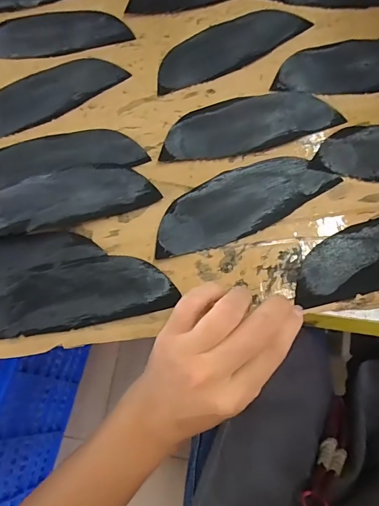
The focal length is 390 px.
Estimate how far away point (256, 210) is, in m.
0.277
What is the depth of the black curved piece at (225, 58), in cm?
32.7
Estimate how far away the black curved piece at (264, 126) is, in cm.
30.1
